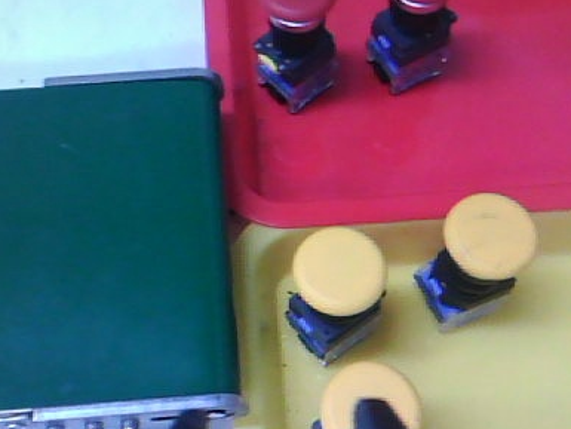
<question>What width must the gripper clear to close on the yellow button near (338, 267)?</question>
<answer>~0.037 meters</answer>
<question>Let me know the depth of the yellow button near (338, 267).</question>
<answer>~0.291 meters</answer>
